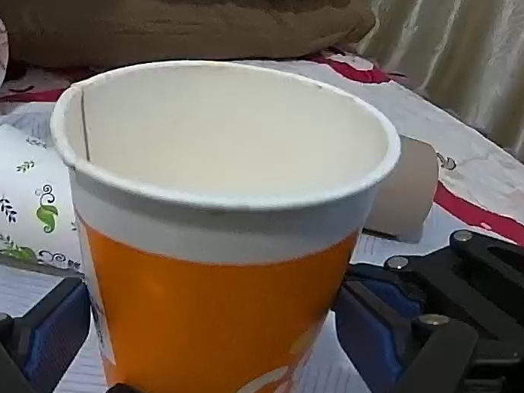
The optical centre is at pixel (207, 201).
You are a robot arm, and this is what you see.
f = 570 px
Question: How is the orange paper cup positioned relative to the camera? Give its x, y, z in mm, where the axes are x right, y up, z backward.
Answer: (-1, -18, -108)

